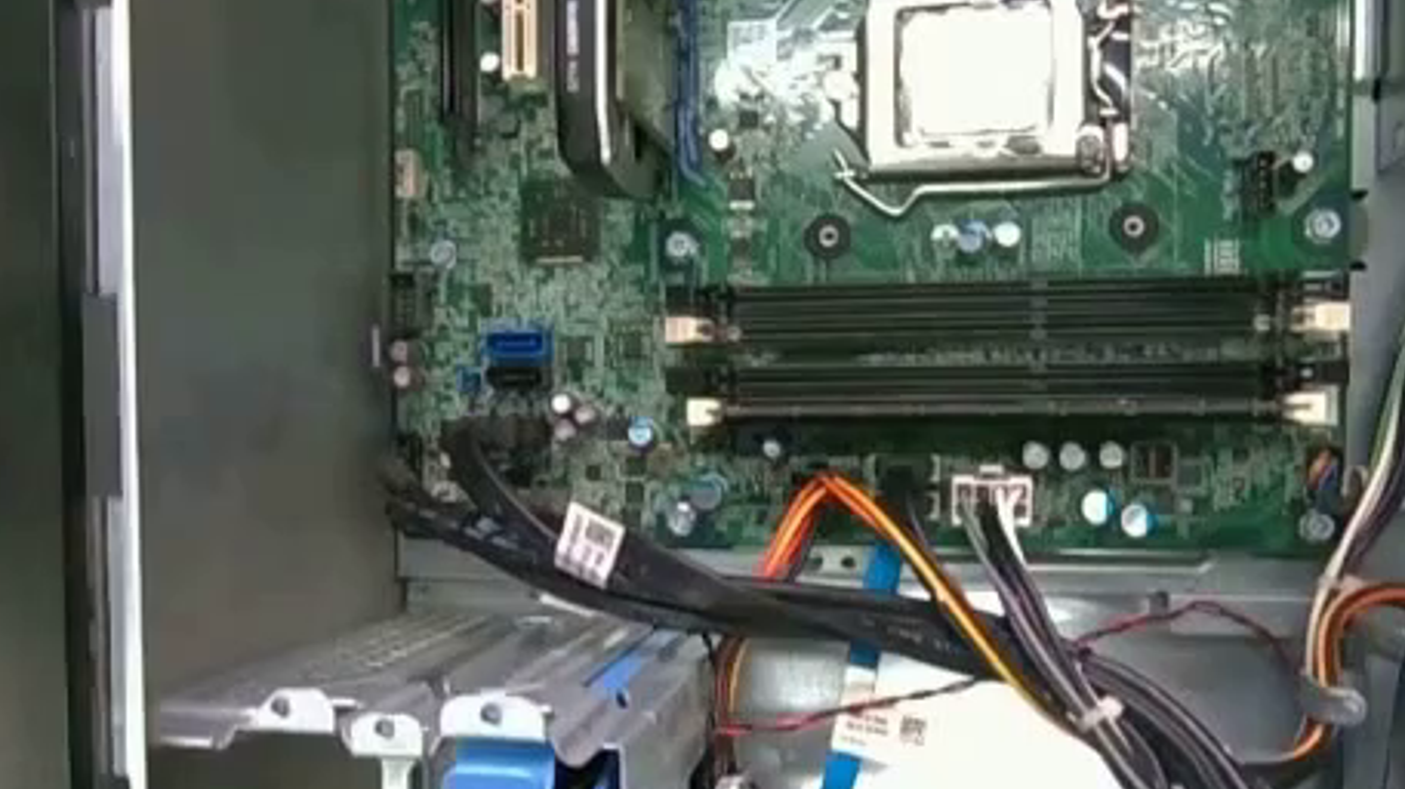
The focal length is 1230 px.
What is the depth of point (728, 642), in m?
0.275
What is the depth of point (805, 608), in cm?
26.2
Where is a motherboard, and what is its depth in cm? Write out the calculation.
Pixel: (876, 81)
Edges: (395, 130), (1347, 140)
Size in the image = √((1347 - 395)² + (140 - 130)²) = 952 px
Physical size ≈ 24.3 cm
Distance = focal length · physical size / size in the image = 1230 · 24.3 / 952 = 31.4 cm
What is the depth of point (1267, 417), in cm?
29.2
